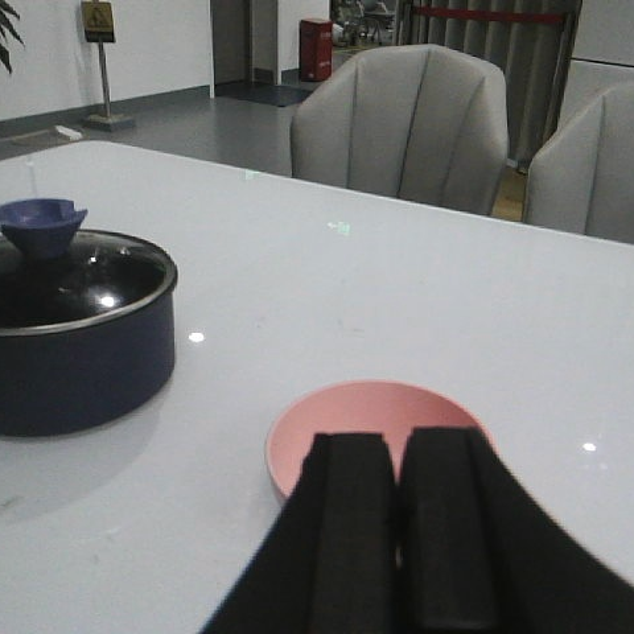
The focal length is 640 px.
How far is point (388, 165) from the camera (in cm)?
137.8
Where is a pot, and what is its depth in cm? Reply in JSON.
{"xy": [70, 329], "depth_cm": 40.8}
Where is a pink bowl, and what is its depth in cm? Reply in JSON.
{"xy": [387, 408], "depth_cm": 43.6}
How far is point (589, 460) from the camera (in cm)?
46.7
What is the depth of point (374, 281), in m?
0.706
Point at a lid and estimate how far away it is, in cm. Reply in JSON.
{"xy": [108, 274], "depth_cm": 46.9}
